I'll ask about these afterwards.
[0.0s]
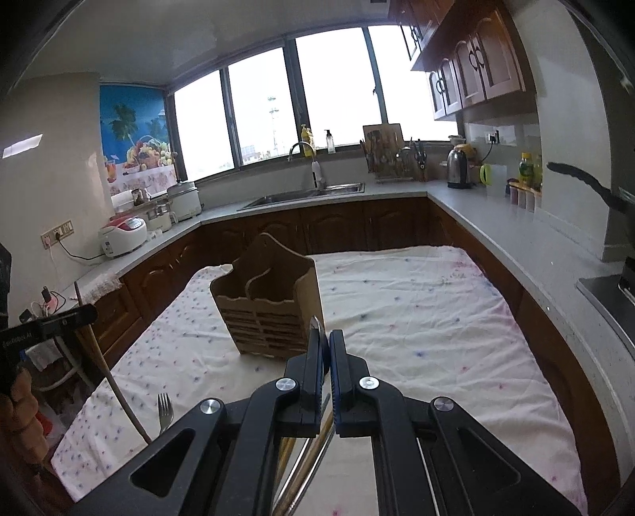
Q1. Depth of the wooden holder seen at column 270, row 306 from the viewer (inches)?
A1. Approx. 11.8 in.

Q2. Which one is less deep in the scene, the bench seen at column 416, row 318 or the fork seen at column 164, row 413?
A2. The fork.

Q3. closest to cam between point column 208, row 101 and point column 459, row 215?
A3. Point column 459, row 215.

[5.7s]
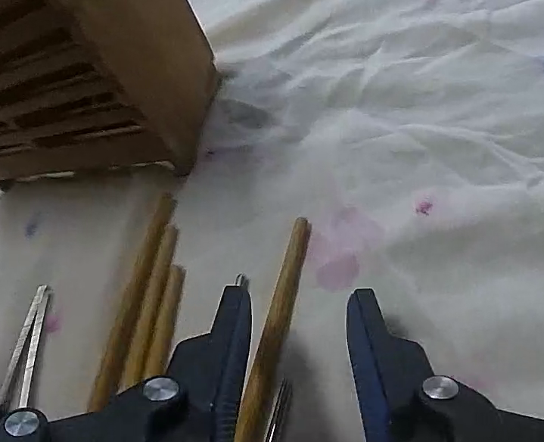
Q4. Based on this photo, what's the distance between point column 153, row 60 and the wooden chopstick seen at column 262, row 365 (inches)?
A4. Approx. 4.4 in.

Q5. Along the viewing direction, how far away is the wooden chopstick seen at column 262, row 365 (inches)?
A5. Approx. 5.1 in.

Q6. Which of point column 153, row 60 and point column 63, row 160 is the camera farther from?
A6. Point column 63, row 160.

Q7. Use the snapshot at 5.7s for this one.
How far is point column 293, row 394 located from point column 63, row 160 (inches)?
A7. Approx. 5.6 in.

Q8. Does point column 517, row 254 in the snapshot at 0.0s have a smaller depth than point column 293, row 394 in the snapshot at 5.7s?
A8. No.

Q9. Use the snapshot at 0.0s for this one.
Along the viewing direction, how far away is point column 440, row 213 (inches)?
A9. Approx. 37.7 in.

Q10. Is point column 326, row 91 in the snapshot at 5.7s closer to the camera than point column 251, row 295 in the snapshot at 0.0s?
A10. Yes.

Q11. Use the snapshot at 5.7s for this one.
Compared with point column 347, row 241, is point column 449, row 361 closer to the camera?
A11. Yes.

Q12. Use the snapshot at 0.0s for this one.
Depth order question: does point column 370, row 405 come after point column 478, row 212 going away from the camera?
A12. No.

